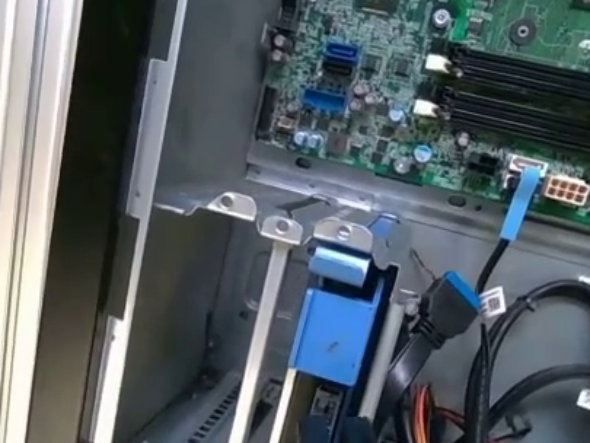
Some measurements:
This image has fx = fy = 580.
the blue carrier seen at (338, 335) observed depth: 0.172 metres
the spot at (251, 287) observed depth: 0.341 metres
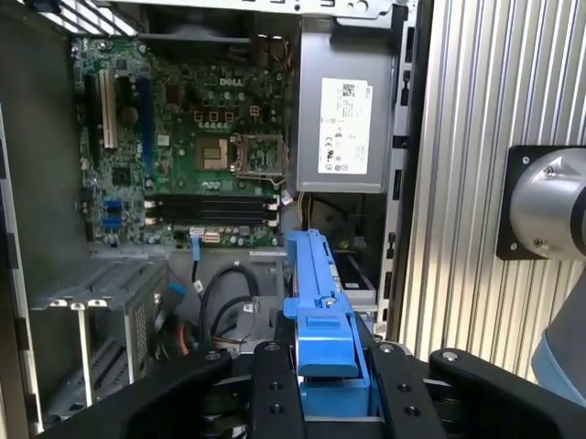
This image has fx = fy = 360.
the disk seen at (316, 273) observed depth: 0.181 metres
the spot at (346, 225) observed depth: 0.482 metres
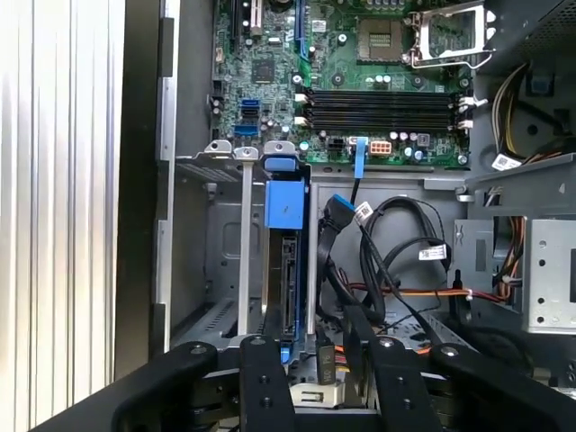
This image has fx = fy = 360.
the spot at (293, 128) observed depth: 0.341 metres
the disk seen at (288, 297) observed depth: 0.204 metres
